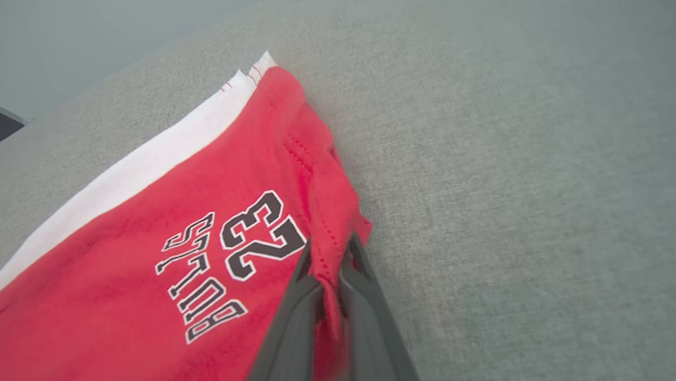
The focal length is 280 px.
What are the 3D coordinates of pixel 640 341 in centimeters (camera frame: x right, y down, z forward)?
(8.8, 4.3, 7.6)

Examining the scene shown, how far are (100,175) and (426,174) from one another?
0.618 ft

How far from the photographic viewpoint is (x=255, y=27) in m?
0.199

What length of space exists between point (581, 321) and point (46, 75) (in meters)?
0.856

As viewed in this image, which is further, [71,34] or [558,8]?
[71,34]

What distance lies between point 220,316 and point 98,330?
0.068m

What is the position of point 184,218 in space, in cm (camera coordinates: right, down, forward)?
(-7.3, 1.3, 13.0)

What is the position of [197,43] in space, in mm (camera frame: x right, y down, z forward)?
(-107, -112, 218)

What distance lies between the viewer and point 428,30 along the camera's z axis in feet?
0.477

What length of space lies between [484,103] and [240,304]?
125 millimetres

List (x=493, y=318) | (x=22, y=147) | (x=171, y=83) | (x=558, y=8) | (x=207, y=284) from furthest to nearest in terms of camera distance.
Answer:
(x=22, y=147) → (x=171, y=83) → (x=558, y=8) → (x=207, y=284) → (x=493, y=318)

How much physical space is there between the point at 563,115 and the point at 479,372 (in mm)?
97

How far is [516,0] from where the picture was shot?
13.7 cm

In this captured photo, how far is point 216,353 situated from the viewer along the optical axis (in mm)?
96

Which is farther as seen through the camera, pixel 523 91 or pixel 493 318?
pixel 523 91

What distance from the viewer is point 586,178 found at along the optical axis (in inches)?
3.83

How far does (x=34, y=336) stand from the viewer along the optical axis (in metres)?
0.125

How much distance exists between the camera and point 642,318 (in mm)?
78

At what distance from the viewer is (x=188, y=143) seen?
15.7 centimetres

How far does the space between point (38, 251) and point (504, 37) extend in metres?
0.274

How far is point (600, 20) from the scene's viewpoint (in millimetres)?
120

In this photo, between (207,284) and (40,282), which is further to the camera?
(40,282)

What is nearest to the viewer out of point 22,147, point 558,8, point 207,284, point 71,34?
point 207,284
